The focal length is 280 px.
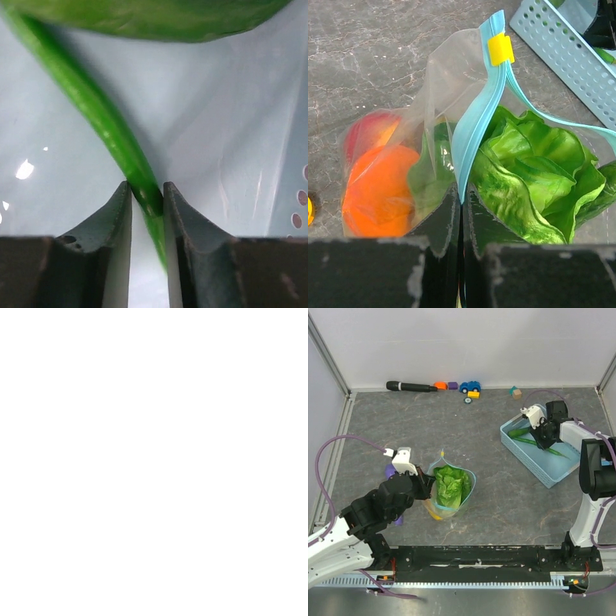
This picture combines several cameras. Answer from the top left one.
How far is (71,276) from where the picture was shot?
1.58 inches

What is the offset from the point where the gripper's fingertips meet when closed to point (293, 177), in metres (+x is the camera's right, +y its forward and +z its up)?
(0.086, 0.015, 0.003)

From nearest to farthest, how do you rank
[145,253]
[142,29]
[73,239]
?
[73,239]
[142,29]
[145,253]

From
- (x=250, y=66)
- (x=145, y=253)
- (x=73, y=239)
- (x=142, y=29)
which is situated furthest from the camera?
(x=145, y=253)

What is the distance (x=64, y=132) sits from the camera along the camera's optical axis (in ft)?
0.446

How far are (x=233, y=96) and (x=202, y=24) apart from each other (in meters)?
0.039

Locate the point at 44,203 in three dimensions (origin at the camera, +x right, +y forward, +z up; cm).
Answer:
(-5.9, 14.8, -2.6)

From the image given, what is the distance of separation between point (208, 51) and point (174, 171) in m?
0.064

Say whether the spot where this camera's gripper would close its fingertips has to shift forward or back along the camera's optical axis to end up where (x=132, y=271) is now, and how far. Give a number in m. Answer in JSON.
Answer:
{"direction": "forward", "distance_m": 0.026}

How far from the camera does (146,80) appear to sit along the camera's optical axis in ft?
0.435

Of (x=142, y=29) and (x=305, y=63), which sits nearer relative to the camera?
(x=142, y=29)

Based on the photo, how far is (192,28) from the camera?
123 millimetres

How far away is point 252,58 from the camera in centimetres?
13.7

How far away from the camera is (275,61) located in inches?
5.50

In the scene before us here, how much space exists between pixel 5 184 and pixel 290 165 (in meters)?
0.158

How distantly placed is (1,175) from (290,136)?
0.514 ft

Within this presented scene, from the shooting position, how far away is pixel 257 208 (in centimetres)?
17.3

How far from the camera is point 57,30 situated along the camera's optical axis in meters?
0.123

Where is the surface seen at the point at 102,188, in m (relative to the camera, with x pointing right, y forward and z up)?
(-0.028, 0.150, -0.019)

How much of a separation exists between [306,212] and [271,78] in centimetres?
7.6

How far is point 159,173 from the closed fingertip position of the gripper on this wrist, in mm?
9

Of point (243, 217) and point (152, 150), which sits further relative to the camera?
point (243, 217)

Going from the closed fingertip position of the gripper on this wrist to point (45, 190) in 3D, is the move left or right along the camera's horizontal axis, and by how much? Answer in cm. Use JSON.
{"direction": "left", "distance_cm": 5.4}

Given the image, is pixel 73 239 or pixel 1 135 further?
pixel 1 135

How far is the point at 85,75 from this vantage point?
12.7cm

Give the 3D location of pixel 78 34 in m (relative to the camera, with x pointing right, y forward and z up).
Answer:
(-0.034, 0.124, 0.054)
